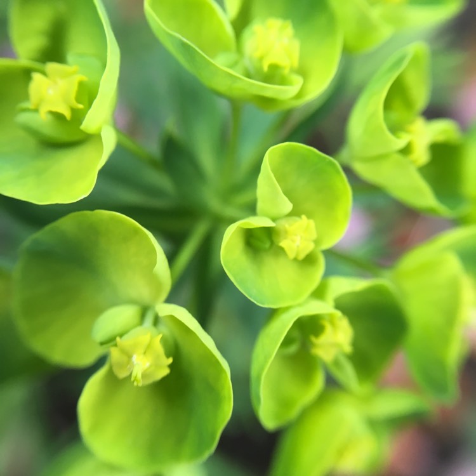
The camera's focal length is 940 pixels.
The distance of point (115, 300) from the small yellow bloom at pixel (140, 358) is about 10 millimetres.
The distance from the camera to the yellow-green bract pair at pixel (287, 226) is 88 millimetres.
In this image, the depth of the small yellow bloom at pixel (140, 358) is roughly 84 millimetres.
In this image, the depth of point (439, 292) is roughly 99 millimetres.
Weighing point (181, 76) against point (115, 300) for camera distance, the nearer is point (115, 300).
From the viewpoint of this photo, point (270, 75) is 91 millimetres away.
